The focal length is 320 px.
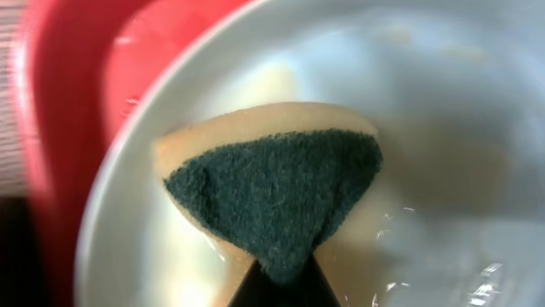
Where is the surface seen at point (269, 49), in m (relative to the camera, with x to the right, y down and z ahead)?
(-0.001, -0.031, 0.093)

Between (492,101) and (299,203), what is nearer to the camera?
(299,203)

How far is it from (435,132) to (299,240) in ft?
0.20

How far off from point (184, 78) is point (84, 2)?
0.03 meters

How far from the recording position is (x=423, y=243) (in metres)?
0.11

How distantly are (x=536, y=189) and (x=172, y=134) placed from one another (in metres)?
0.13

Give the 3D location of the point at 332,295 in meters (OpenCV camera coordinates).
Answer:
(0.013, 0.031, 0.067)

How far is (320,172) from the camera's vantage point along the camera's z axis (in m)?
0.08

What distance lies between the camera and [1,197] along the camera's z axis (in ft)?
0.32

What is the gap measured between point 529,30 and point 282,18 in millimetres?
80

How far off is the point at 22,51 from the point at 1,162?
3.9 cm

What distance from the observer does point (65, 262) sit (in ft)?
0.28

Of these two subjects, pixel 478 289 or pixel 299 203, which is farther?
pixel 478 289

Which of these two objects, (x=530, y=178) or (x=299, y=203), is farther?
(x=530, y=178)

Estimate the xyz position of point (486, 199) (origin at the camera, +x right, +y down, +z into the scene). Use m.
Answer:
(0.077, 0.017, 0.109)

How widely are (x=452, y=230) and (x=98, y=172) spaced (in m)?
0.12

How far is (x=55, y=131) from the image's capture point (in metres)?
0.09

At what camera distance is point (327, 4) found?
92 millimetres

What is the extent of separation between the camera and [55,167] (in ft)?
0.28

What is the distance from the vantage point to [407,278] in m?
0.11

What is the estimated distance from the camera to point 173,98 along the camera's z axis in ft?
0.31
